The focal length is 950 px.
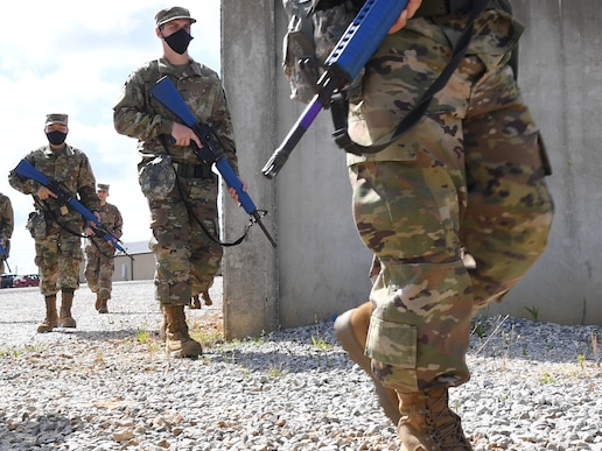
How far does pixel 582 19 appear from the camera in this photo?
6.56 meters

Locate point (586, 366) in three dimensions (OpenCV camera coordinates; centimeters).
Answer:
(141, 70, 465)

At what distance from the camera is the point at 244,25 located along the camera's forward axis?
22.5 feet

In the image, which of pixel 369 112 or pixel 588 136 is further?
pixel 588 136

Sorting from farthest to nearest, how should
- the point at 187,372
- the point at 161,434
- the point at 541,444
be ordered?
the point at 187,372 → the point at 161,434 → the point at 541,444

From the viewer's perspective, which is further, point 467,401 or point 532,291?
point 532,291

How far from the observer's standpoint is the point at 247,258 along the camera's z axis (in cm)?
682

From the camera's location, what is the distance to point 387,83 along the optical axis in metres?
2.27

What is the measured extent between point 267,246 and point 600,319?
238cm

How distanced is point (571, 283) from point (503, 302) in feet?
1.60

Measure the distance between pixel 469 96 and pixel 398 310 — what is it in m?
0.56

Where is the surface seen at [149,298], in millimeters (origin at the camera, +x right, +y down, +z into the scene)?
(-2491, 1209, 16165)

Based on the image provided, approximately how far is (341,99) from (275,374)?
284 cm

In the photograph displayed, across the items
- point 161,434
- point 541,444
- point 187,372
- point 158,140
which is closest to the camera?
point 541,444

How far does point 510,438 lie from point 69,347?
5.06 m

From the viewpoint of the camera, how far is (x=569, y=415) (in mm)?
3203

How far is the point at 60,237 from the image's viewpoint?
1046cm

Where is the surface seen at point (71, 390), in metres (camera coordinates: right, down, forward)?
(-1.11, 0.80, 4.77)

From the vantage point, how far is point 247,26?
270 inches

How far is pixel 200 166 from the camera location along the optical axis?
6.43 meters

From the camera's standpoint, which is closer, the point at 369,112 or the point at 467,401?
the point at 369,112

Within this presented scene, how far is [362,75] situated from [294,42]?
8.8 inches

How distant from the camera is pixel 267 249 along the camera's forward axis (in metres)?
6.79
